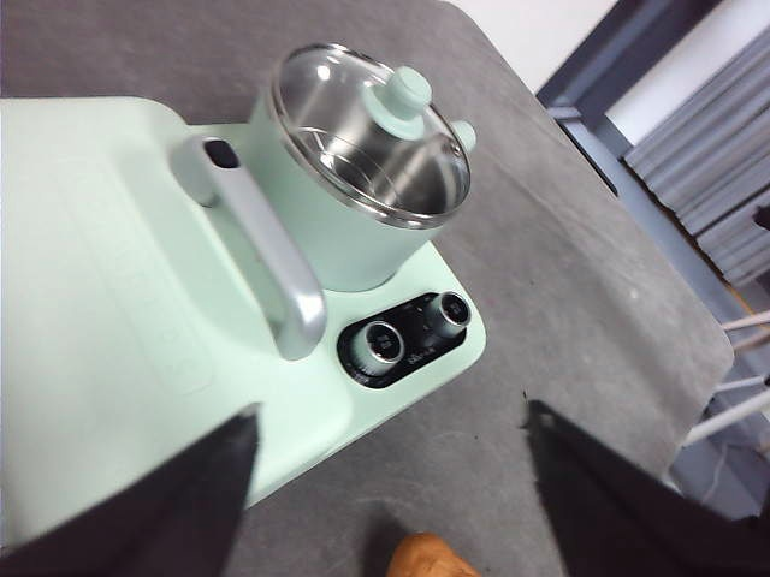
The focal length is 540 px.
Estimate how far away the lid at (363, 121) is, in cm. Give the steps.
True size ≈ 15.2 cm
Opposite edges: (293, 51), (453, 211)
Size in pixels = sqrt((453 - 293)^2 + (211 - 51)^2) = 226 px
Depth = focal length * true size / size in pixels = 540 * 15.2 / 226 = 36.3 cm
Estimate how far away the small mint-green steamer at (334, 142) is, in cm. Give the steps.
True size ≈ 14.3 cm
Opposite edges: (271, 77), (428, 238)
Size in pixels = sqrt((428 - 271)^2 + (238 - 77)^2) = 225 px
Depth = focal length * true size / size in pixels = 540 * 14.3 / 225 = 34.3 cm
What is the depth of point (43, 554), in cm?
7.0
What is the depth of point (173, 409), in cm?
25.8
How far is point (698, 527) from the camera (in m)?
0.073
